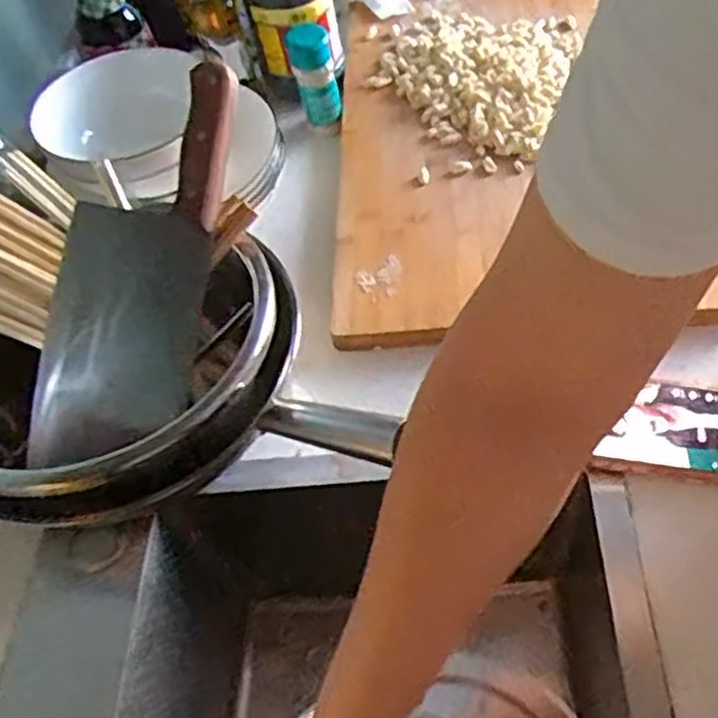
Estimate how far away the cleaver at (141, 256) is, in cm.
54.2
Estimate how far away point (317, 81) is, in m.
0.72
